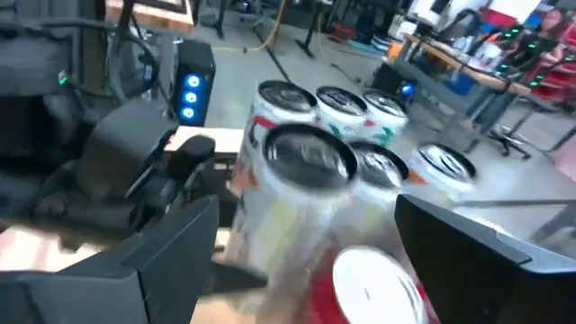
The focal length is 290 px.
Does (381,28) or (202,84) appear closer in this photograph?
(202,84)

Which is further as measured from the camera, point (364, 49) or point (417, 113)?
point (364, 49)

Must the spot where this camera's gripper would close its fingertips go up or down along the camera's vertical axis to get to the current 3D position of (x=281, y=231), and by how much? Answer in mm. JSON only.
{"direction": "down", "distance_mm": 22}

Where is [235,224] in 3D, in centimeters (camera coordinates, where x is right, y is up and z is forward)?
(-3.4, -4.3, 19.7)

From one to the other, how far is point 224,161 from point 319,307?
485 mm

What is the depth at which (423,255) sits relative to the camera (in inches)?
3.55

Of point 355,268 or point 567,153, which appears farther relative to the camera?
point 567,153

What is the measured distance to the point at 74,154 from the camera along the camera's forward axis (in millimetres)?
203

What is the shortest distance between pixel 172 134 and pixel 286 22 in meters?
4.83

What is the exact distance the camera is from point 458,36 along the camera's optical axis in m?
3.33

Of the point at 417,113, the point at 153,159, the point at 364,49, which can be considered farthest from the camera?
the point at 364,49

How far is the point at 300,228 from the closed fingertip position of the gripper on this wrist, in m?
0.06

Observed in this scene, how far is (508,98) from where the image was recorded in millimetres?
2943

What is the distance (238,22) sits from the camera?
465.2cm

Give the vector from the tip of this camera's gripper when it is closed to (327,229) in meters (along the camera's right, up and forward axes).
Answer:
(0.016, -0.026, 0.079)

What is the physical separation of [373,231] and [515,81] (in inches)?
140.52

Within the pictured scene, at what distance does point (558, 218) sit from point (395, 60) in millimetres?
2325

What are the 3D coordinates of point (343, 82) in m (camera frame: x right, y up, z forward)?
(0.745, 1.018, 3.820)

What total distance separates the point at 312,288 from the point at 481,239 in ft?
0.42

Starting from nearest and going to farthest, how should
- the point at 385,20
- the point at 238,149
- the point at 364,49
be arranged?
the point at 238,149 < the point at 385,20 < the point at 364,49

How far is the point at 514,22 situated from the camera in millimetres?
3164

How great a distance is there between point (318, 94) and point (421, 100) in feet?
11.76

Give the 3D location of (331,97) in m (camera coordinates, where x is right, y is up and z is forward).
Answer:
(0.044, 0.061, 0.286)

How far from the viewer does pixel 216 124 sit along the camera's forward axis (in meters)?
2.26

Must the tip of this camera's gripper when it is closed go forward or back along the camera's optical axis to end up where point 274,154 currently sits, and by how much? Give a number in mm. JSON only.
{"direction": "forward", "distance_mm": 51}

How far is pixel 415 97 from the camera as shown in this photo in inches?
136.20

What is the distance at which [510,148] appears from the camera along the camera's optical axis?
3.62 metres
